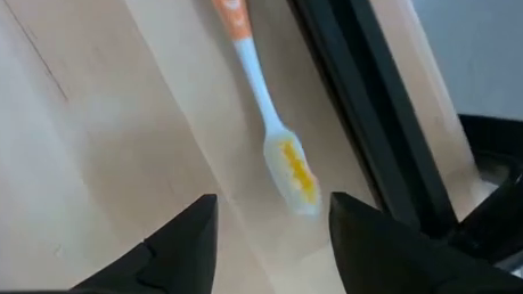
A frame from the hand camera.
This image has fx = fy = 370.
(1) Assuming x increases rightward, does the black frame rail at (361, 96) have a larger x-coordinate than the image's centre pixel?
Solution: yes
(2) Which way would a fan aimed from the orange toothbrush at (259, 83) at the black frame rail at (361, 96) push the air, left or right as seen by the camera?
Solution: right
